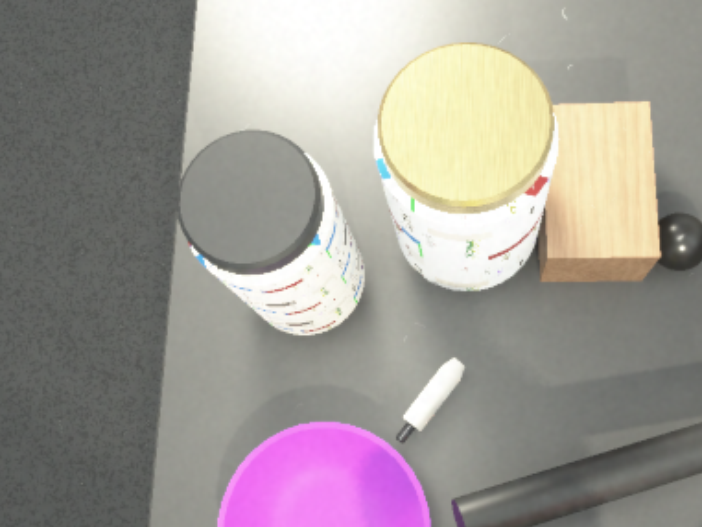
1. From the ball at column 682, row 242, how far is the jar at column 271, row 231 in millimetres?
~226 mm.
2. Find which of the jar at column 271, row 231 and the point at column 365, row 105 lies farther from the camera.
The point at column 365, row 105.
3. Does the ball at column 682, row 242 sit beyond the 300 mm mark from the camera?
Yes.
4. Which lies at a shorter distance from the camera: the point at column 69, row 11 or the point at column 310, row 435?
The point at column 310, row 435.
